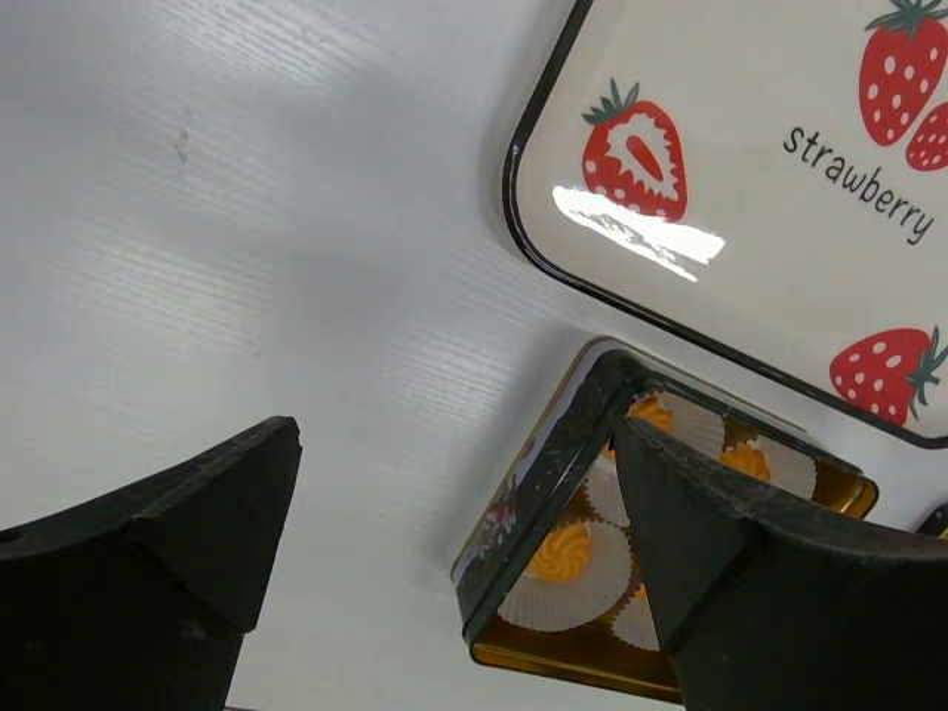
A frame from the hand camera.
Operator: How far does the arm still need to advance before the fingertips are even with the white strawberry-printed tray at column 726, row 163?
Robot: 156 millimeters or so.
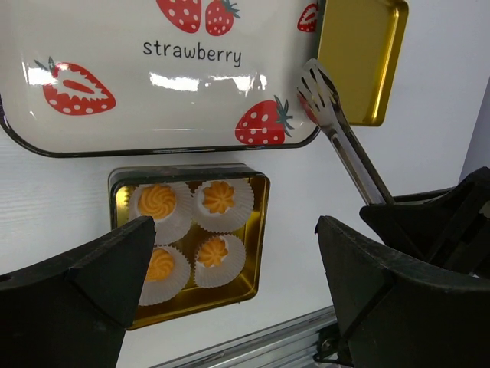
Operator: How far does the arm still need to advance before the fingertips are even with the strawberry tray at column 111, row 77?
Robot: 182 millimeters or so.
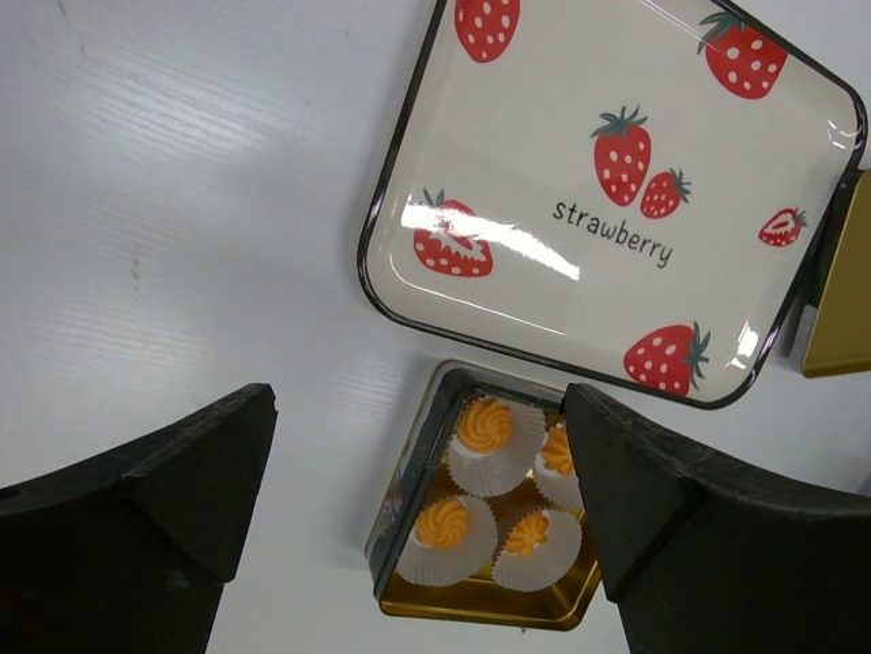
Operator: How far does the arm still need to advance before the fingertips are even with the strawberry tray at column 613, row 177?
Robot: 234 millimeters or so.
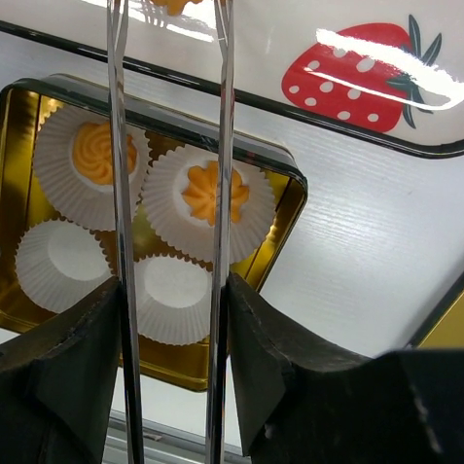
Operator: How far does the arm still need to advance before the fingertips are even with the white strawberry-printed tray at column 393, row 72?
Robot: 125 millimeters or so.
